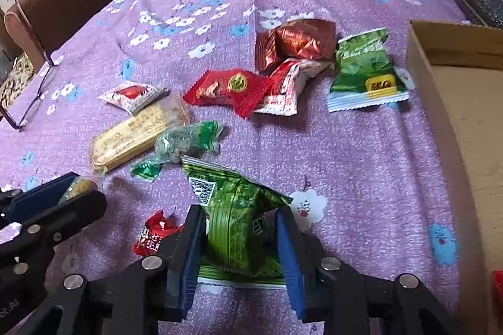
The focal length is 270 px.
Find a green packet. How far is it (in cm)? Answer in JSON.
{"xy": [241, 246], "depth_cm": 9.8}
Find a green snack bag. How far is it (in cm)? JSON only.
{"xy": [176, 143], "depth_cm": 16.3}
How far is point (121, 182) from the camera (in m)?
0.173
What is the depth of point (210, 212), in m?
0.105
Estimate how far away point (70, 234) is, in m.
0.113
